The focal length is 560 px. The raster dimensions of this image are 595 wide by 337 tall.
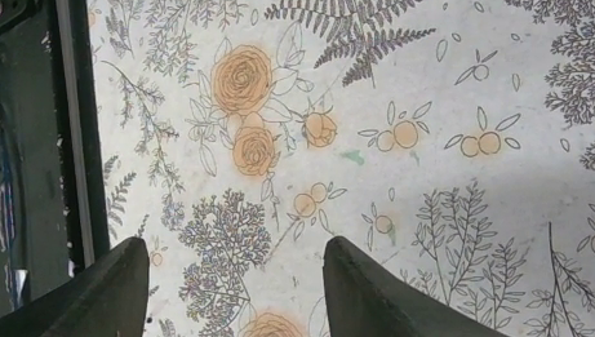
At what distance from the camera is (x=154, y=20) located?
0.347 m

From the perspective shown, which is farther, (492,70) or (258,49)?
(258,49)

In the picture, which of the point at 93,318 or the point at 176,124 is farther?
the point at 176,124

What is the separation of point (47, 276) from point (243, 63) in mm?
203

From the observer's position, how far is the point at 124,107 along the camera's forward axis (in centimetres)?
35.1

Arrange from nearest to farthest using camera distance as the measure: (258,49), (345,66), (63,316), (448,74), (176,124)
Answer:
(63,316) < (448,74) < (345,66) < (258,49) < (176,124)

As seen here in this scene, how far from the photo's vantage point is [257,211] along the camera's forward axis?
0.299 metres

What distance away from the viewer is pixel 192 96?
0.327m

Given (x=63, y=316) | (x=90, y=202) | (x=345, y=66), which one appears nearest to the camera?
(x=63, y=316)

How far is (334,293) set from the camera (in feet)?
0.440

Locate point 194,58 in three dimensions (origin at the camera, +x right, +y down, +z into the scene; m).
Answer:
(-0.062, -0.065, 0.329)

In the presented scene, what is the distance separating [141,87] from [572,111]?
0.238 meters

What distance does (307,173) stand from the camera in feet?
0.944

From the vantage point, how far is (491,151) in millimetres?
250

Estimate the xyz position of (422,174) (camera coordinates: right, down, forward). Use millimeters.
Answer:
(56, 3, 262)

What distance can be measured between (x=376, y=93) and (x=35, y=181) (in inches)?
10.01

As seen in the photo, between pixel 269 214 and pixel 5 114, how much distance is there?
242 mm

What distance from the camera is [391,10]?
0.276m

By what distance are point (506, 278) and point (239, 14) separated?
19.5 cm

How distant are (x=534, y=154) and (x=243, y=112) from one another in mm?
147

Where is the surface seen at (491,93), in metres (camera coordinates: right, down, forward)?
(0.083, -0.032, 0.252)

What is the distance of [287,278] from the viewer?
11.31 inches
